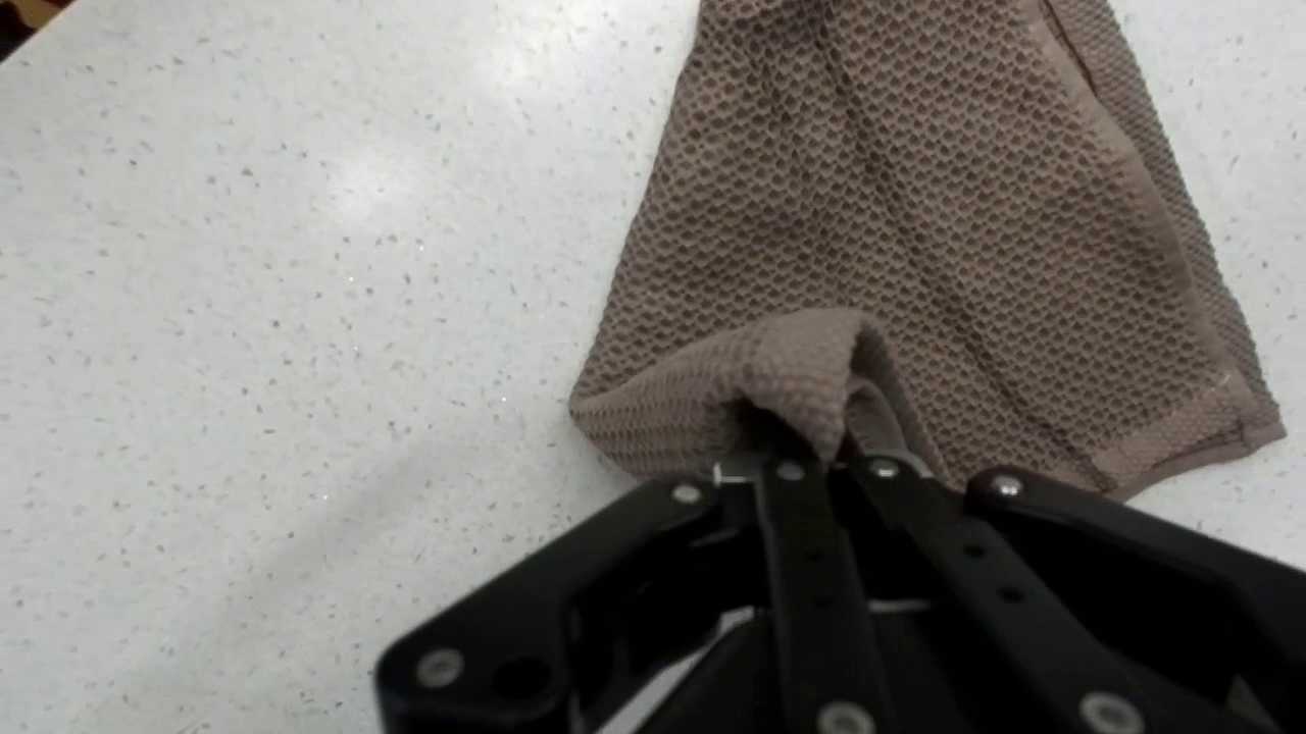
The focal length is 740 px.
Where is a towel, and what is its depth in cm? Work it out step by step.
Position in the image: (918, 204)
Edge pixels: (630, 226), (1213, 255)
Span in pixels = √((1213 − 630)² + (255 − 226)²) = 584 px
Real span ≈ 21.1 cm
Depth = focal length × real span ÷ span in pixels = 740 × 21.1 ÷ 584 = 26.7 cm
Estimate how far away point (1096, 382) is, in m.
0.272
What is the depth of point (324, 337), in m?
0.261
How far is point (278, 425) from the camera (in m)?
0.264
